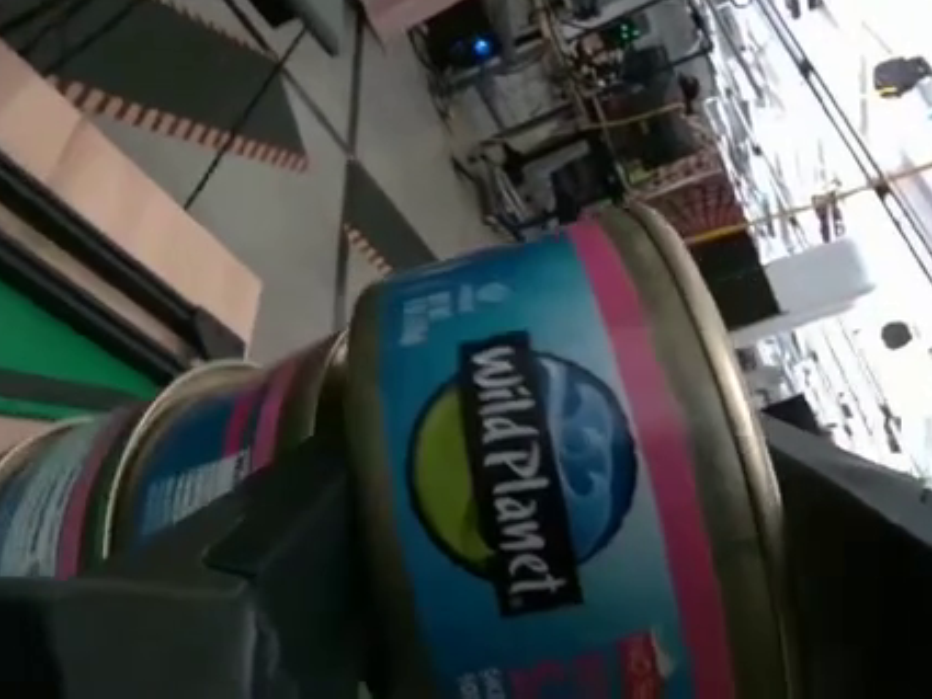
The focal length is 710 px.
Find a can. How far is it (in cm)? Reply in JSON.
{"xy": [569, 500], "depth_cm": 8.1}
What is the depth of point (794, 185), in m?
4.317
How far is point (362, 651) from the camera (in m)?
0.086
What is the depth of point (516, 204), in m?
4.323
